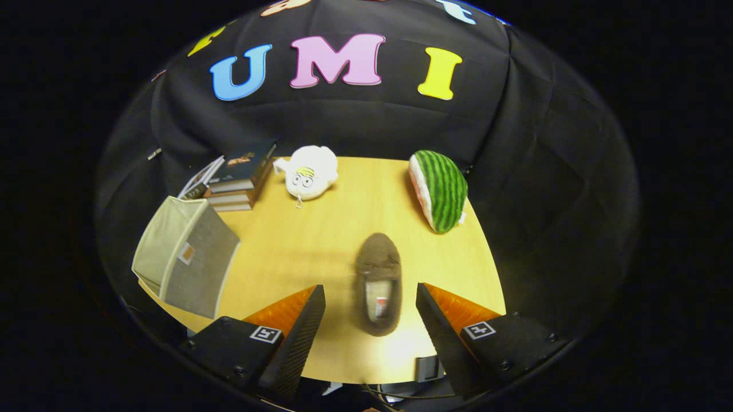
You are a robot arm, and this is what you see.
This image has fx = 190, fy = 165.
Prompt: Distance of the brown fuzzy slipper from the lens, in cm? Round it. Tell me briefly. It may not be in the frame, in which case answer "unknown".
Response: 31 centimetres.

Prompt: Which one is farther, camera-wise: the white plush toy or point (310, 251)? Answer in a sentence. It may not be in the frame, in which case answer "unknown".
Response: It's the white plush toy.

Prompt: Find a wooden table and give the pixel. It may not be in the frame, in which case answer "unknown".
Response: (320, 240)

